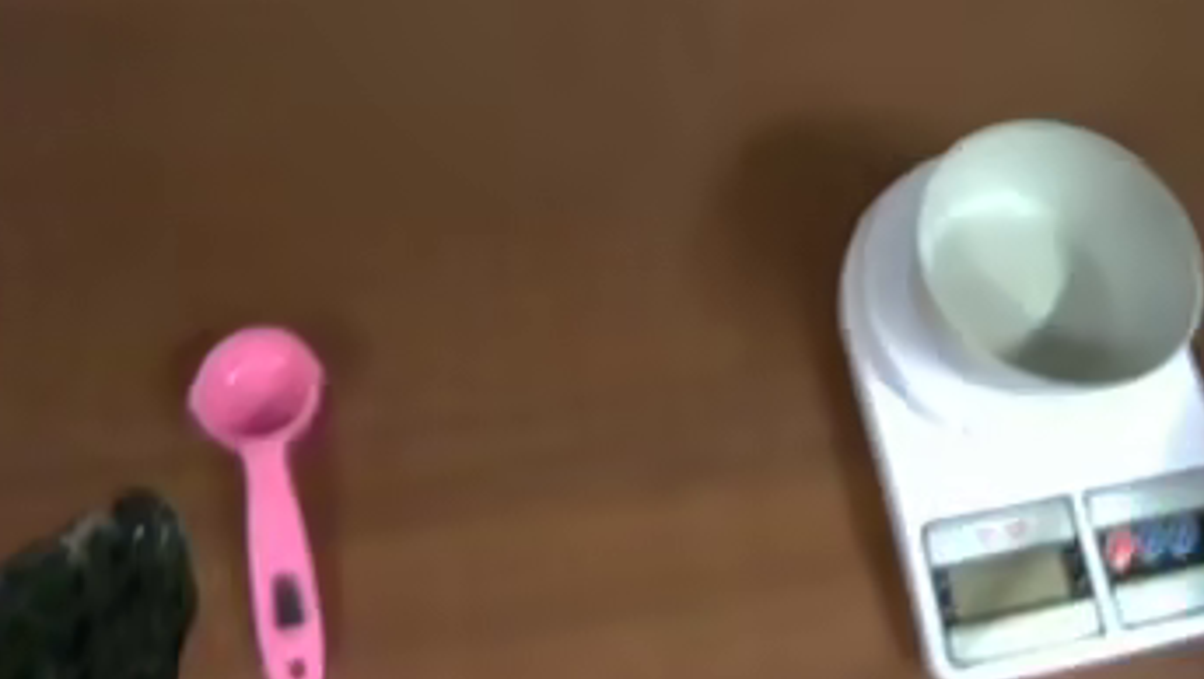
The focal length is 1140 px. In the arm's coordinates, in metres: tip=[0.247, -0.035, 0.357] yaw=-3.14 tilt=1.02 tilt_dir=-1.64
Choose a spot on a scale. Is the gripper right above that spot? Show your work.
Scale: pixel (1076, 537)
Where the gripper would land: below the image
Error right in the image: about 0.185 m
Error up in the image: about 0.102 m
Image right, in the arm's axes = (cos(yaw), sin(yaw)) = (cos(-3.14), sin(-3.14)) = (-1.000, -0.002)
Image up, in the arm's axes = (-sin(yaw), cos(yaw)) = (0.002, -1.000)
Move = error right * image right + error up * image up = 0.185 * (-1.000, -0.002) + 0.102 * (0.002, -1.000) = (-0.185, -0.102) m
Target = tip + move = (0.247, -0.035) + (-0.185, -0.102) = (0.062, -0.137) m
Distance to move = sqrt((-0.185)^2 + (-0.102)^2) = 0.211 m
Lined up (within 0.02 m)? 0.211 >= 0.02, so no
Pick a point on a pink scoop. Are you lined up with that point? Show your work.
Pink scoop: pixel (253, 400)
Where the gripper would land: below the image
Error right in the image: about -0.152 m
Error up in the image: about 0.143 m
Image right, in the arm's axes = (cos(yaw), sin(yaw)) = (cos(-3.14), sin(-3.14)) = (-1.000, -0.002)
Image up, in the arm's axes = (-sin(yaw), cos(yaw)) = (0.002, -1.000)
Move = error right * image right + error up * image up = -0.152 * (-1.000, -0.002) + 0.143 * (0.002, -1.000) = (0.152, -0.143) m
Target = tip + move = (0.247, -0.035) + (0.152, -0.143) = (0.399, -0.178) m
Distance to move = sqrt(0.152^2 + (-0.143)^2) = 0.209 m
Lined up (within 0.02 m)? 0.209 >= 0.02, so no
